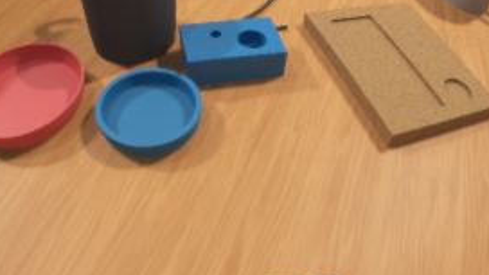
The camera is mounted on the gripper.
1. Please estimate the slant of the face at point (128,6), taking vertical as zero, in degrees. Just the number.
1
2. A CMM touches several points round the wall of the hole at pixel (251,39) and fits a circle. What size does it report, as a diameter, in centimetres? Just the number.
2.4
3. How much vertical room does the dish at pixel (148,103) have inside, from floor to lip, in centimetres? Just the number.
1.2
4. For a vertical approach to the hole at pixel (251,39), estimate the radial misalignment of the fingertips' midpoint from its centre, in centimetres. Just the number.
24.1
